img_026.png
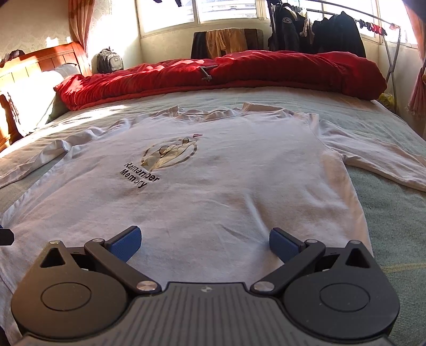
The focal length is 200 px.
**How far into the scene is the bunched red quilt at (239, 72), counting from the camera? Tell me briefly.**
It's about 25.8 inches away.

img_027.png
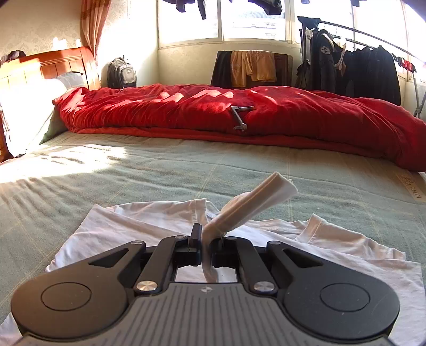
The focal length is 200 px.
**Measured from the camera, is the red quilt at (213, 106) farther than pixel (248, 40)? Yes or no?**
no

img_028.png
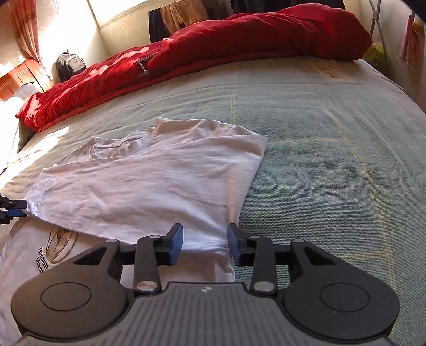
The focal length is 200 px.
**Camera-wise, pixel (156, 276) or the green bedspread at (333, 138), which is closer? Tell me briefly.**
Pixel (156, 276).

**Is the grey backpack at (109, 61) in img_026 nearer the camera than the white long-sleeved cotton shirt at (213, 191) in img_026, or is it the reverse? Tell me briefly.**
The white long-sleeved cotton shirt is closer to the camera.

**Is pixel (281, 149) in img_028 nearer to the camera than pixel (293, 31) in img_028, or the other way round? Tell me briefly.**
Pixel (281, 149) in img_028, I think.

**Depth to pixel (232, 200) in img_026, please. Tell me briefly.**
It's roughly 7.0 inches from the lens.

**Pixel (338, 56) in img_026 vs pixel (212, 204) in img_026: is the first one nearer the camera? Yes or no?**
no

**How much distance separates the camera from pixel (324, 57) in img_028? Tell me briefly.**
I'd estimate 16.6 inches.

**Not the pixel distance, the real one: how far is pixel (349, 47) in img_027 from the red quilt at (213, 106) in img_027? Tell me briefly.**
Around 78.2 inches.

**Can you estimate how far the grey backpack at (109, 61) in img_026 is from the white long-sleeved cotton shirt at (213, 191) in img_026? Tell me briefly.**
approx 78.1 inches

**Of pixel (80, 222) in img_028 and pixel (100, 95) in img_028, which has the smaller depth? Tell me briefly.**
Pixel (80, 222) in img_028, by the look of it.

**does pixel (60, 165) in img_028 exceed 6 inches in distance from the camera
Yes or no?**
yes

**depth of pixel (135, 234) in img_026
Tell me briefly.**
Its depth is about 4.9 inches.

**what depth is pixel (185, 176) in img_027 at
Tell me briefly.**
I'd say 16.0 inches.

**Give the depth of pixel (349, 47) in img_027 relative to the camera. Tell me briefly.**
50.2 inches from the camera.

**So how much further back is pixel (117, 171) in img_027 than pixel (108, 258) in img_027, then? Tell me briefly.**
Pixel (117, 171) in img_027 sits 14.9 inches further back.

